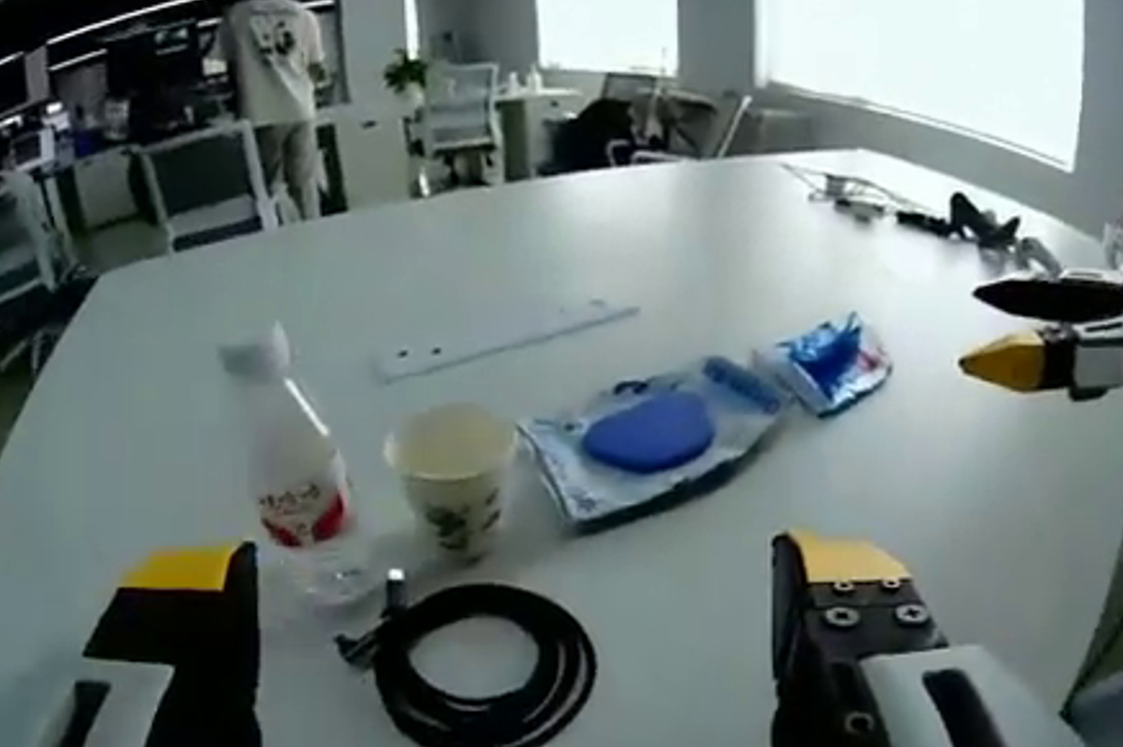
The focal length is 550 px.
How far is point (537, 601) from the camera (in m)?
0.278
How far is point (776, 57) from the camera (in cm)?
233.6
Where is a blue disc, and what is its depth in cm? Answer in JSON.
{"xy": [665, 428], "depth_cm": 39.7}
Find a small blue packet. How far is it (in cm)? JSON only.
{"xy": [838, 361], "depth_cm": 45.5}
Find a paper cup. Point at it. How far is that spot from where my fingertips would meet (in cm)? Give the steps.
Where the fingertips would meet: pixel (487, 526), depth ≈ 12.4 cm
Paper cup: pixel (449, 454), depth ≈ 31.8 cm
Forward = object depth − fingertip depth = 31.8 − 12.4 = 19.4 cm
Right of the fingertips ≈ -2.7 cm
Down from the fingertips ≈ 3.2 cm
Straight-line distance = √(forward² + right² + down²) = √(19.4² + (-2.7)² + 3.2²) = 19.8 cm
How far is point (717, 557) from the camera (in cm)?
30.0
